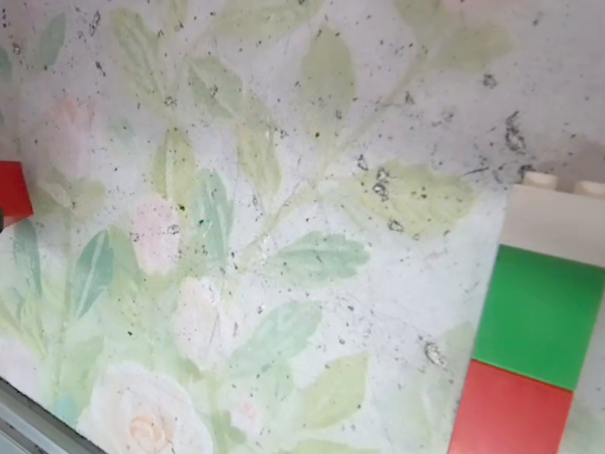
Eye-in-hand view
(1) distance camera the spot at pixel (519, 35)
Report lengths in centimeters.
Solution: The distance from the camera to the spot at pixel (519, 35) is 20.2 cm.
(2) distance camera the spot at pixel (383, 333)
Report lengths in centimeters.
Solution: The distance from the camera to the spot at pixel (383, 333) is 22.8 cm.
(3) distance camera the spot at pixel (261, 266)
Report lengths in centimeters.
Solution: The distance from the camera to the spot at pixel (261, 266) is 24.5 cm.
